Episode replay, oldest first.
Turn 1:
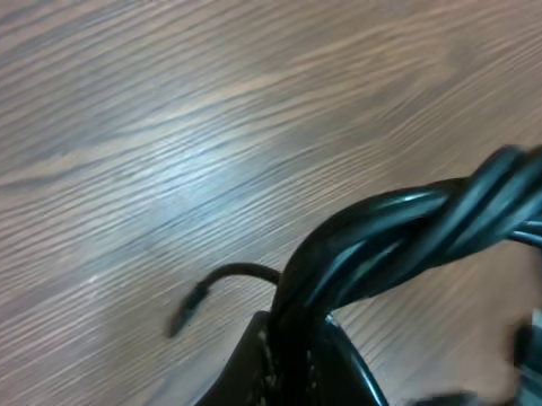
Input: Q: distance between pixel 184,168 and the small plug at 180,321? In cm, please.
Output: Roughly 10.7 centimetres.
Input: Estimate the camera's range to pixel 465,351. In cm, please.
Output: Roughly 30.4 centimetres.
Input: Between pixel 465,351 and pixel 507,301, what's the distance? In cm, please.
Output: Roughly 6.5 centimetres.
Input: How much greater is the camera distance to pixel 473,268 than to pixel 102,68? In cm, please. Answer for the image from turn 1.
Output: Roughly 5.0 centimetres.
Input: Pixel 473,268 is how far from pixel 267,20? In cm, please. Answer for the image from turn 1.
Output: Roughly 28.2 centimetres.
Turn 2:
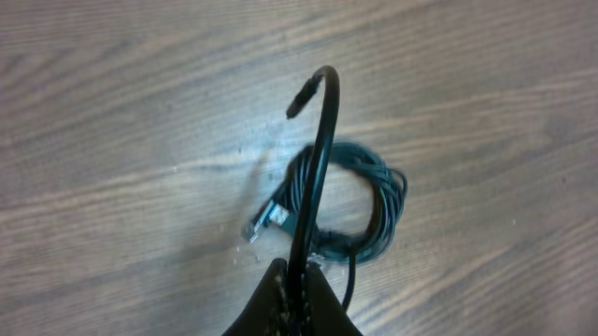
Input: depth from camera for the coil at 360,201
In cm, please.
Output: Roughly 29.0 centimetres.
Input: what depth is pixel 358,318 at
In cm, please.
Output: Roughly 27.6 centimetres.
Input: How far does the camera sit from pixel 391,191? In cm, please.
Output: Roughly 28.6 centimetres.
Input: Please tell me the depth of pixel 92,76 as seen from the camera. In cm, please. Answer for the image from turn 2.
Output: Roughly 25.9 centimetres.
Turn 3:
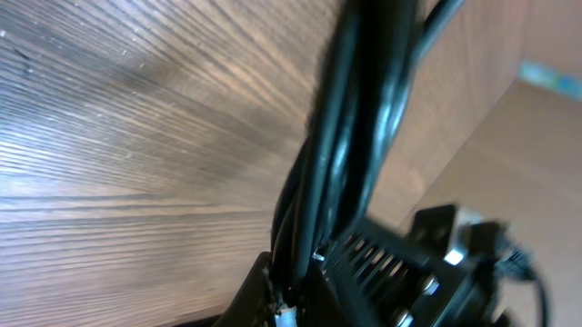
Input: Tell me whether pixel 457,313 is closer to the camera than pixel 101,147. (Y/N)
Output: Y.
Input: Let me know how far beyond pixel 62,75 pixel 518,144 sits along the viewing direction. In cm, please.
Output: Roughly 58.8 centimetres.
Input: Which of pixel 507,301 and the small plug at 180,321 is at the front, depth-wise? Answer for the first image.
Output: The small plug at 180,321.
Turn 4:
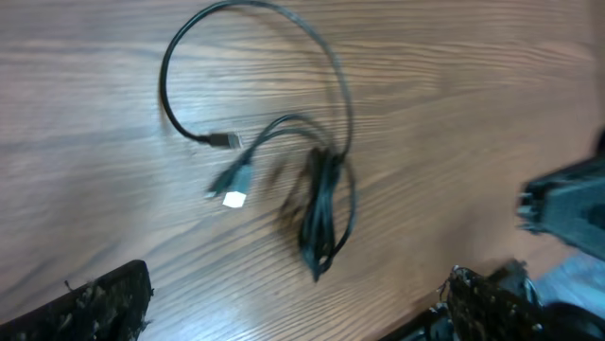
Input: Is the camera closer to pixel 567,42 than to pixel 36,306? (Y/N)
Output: N.
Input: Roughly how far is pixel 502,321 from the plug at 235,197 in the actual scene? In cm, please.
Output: Roughly 24.6 centimetres.
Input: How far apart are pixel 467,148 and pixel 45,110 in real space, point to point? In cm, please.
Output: Roughly 51.1 centimetres.
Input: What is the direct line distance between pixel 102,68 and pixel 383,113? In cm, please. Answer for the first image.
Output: Roughly 22.5 centimetres.
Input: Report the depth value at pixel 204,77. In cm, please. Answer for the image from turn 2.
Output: Roughly 27.7 centimetres.
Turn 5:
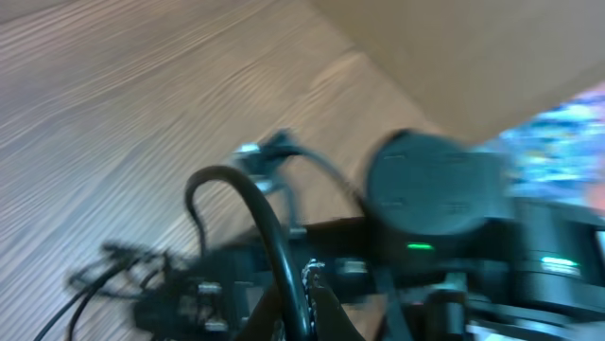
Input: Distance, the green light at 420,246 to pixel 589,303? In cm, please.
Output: Roughly 10.4 centimetres.
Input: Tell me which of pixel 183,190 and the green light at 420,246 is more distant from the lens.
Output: Pixel 183,190.
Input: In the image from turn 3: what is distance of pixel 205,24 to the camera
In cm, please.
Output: Roughly 20.1 centimetres.
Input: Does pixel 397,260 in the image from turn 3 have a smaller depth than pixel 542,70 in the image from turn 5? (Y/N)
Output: Y.
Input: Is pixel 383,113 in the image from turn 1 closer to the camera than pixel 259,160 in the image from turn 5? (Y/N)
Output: N.
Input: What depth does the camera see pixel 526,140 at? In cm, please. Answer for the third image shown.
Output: Roughly 74.8 centimetres.
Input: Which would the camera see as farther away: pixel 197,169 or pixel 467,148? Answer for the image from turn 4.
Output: Pixel 467,148.
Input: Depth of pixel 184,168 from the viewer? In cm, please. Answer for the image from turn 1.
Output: Roughly 27.1 centimetres.
